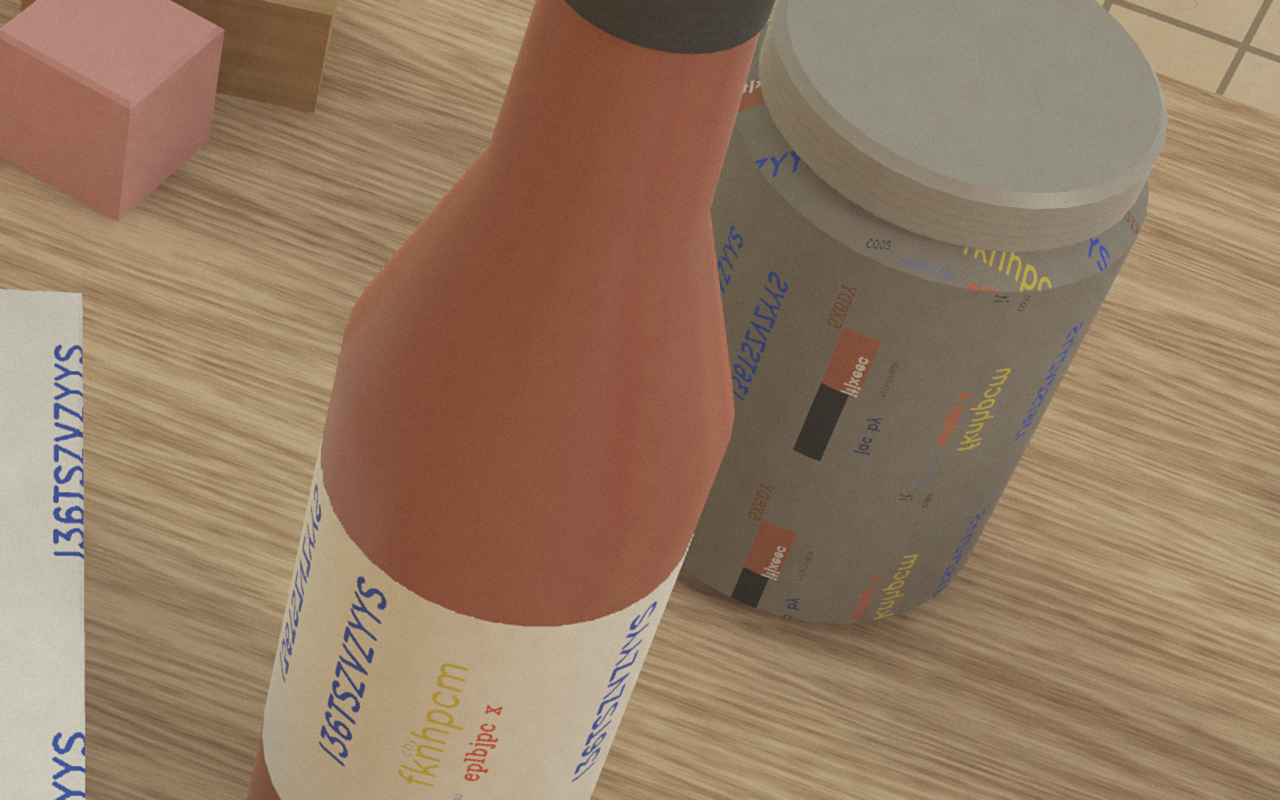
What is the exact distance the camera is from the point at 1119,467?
585mm

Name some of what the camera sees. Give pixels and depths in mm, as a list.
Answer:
- jar [909,281]: 450 mm

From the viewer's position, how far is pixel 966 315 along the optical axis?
45.5 cm

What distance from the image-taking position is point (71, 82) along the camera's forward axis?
540 mm

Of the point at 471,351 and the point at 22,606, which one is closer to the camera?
the point at 471,351

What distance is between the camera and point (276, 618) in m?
0.499

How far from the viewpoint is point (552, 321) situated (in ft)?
1.096

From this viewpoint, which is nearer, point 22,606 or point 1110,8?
point 22,606

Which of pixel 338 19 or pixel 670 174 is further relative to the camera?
pixel 338 19

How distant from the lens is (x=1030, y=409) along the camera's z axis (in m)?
0.491

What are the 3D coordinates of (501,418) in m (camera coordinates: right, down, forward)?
(-0.019, 0.003, 0.341)

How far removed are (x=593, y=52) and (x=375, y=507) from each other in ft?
0.280

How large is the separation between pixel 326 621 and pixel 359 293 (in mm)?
190

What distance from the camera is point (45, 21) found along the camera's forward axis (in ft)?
1.797

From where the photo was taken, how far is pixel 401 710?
385mm

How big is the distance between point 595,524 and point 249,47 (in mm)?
274

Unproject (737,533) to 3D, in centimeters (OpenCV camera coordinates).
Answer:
(2.0, 2.8, 50.9)

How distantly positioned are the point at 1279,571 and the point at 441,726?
26.2cm
